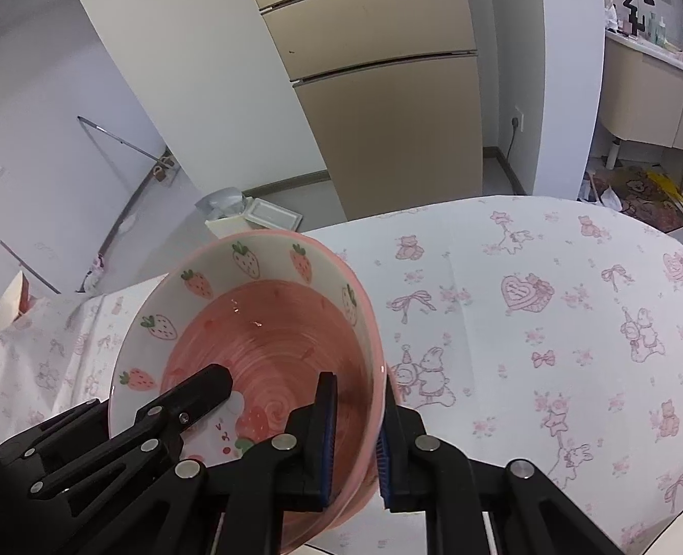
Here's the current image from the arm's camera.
Operator: How do the point at (x=220, y=316) and the point at (x=117, y=235) compare, which is closer to the camera?
Robot: the point at (x=220, y=316)
Operator: quick check: the point at (x=130, y=225) or the point at (x=468, y=126) closer to cam?
Robot: the point at (x=468, y=126)
Operator: How much distance separates the camera from the point at (x=391, y=139)?
Robot: 0.900 m
Operator: Ranking the point at (x=441, y=444) and the point at (x=469, y=251) by distance from the camera, which comes out farther?
Robot: the point at (x=469, y=251)
